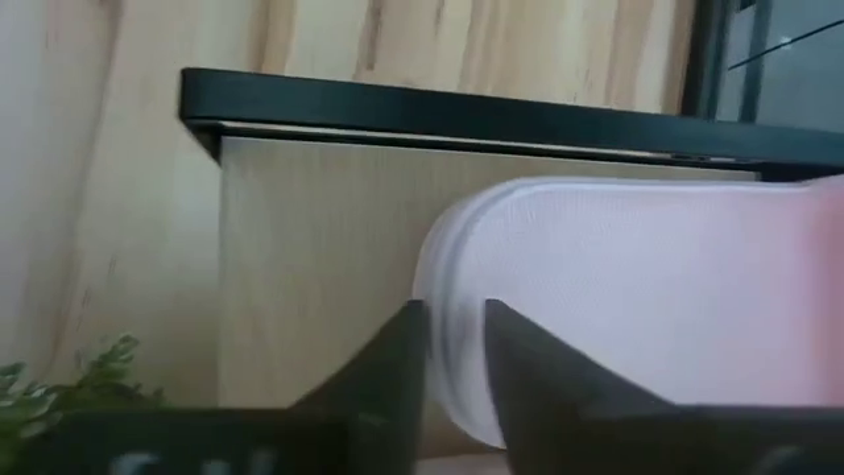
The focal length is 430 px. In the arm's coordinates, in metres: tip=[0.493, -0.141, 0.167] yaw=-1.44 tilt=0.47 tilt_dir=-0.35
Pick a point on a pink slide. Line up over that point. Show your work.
Pink slide: at (675, 275)
Where the gripper would land: (459, 312)
Offset right in the image ≈ 0.061 m
Offset up in the image ≈ 0.009 m
Image right, in the arm's axes = (cos(yaw), sin(yaw)) = (cos(-1.44), sin(-1.44)) = (0.130, -0.991)
Image up, in the arm's axes = (-sin(yaw), cos(yaw)) = (0.991, 0.130)
Move = offset right · image right + offset up · image up = 0.061 · (0.130, -0.991) + 0.009 · (0.991, 0.130) = (0.017, -0.059) m
New position = tip + move = (0.493, -0.141) + (0.017, -0.059) = (0.510, -0.200) m
Distance to move = √(0.017² + (-0.059)²) = 0.061 m
Lined up before the move (within 0.02 m)? 0.061 ≥ 0.02, so no
